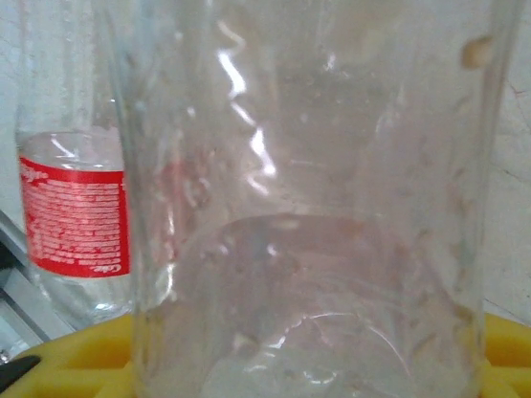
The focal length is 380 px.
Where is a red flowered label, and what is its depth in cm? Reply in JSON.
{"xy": [75, 210], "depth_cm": 13.6}
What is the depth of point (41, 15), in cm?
19.4
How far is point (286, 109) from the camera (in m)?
0.150
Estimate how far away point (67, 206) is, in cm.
13.5
